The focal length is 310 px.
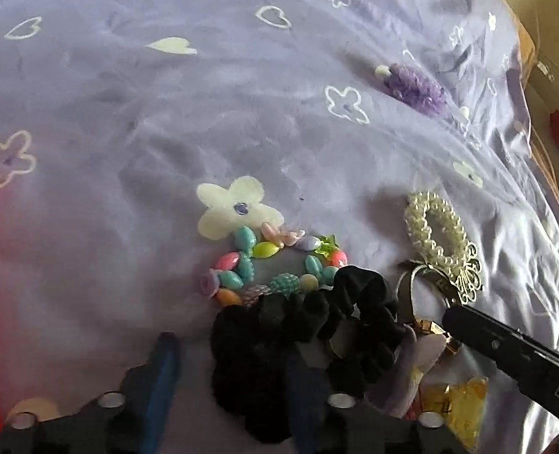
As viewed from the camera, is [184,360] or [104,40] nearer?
[184,360]

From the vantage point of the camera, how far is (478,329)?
0.456 feet

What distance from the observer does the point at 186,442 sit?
91 millimetres

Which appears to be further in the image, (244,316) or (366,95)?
(366,95)

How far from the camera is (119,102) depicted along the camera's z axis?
161 mm

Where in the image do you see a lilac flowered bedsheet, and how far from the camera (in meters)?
(140, 86), 0.171 meters

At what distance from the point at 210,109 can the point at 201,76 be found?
0.114 ft

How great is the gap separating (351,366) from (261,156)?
0.390 ft

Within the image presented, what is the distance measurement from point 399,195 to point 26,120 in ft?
0.817

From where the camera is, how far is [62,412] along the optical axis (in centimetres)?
8.0

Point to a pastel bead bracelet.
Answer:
(265,261)

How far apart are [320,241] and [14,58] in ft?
0.864

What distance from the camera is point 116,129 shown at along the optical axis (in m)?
0.154

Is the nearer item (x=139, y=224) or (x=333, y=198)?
(x=139, y=224)

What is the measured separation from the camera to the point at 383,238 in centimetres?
17.7

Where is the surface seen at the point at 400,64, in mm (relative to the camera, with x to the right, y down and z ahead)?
(145, -188, 303)

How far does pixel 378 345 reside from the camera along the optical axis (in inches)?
4.72

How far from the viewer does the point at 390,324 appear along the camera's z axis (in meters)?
0.124

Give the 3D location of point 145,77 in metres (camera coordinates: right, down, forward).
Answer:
(-0.083, -0.103, 0.175)

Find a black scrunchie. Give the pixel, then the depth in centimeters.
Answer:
(306, 331), 11.1 centimeters
